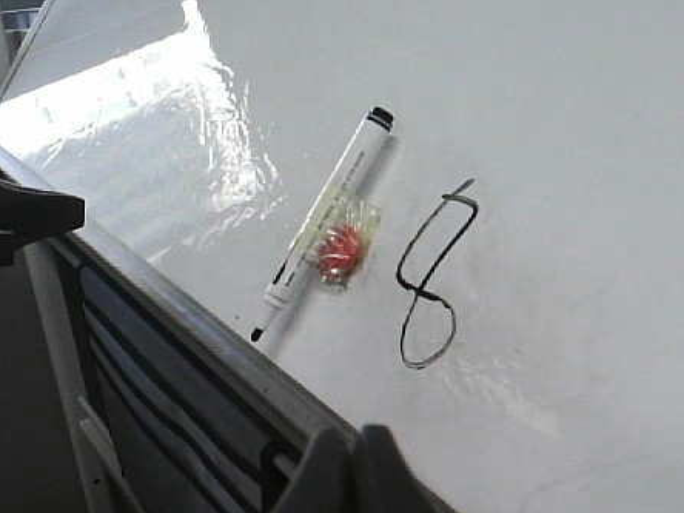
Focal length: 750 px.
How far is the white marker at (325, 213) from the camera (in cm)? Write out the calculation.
True size ≈ 14.6 cm
Opposite edges: (253, 339), (385, 111)
Size in pixels = √((385 - 253)² + (339 - 111)²) = 263 px
Distance from the camera = focal length × true size / size in pixels = 750 × 14.6 / 263 = 41.6 cm
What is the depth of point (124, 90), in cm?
65.4
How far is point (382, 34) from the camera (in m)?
0.438
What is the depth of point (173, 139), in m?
0.568
